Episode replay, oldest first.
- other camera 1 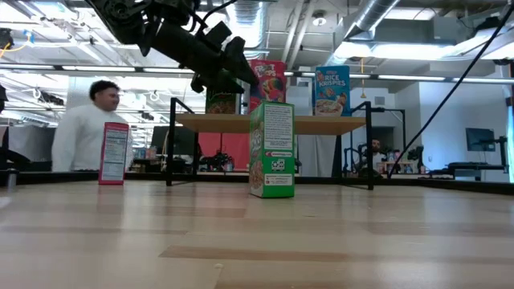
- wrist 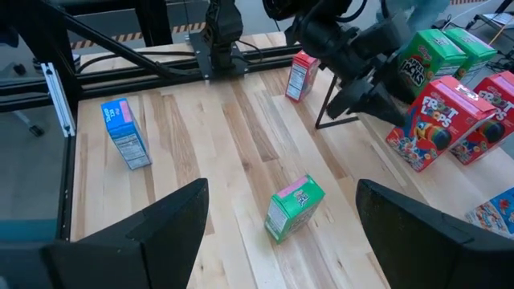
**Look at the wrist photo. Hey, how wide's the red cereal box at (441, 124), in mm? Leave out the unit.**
74

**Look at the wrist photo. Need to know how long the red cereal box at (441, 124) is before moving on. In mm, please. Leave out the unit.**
127

